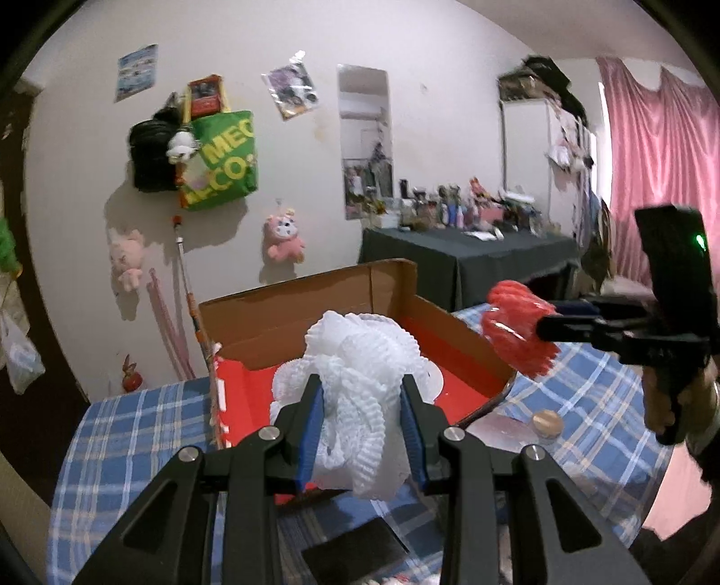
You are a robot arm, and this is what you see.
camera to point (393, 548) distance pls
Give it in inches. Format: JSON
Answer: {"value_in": 5.5}
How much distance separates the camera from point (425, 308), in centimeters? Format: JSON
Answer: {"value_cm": 46.4}
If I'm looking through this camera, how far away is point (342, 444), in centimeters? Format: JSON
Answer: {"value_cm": 9.8}
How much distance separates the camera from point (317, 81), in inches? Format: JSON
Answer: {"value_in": 38.7}
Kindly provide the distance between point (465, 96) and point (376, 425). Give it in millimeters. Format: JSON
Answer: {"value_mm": 2056}
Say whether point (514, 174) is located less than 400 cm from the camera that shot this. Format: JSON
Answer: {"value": true}
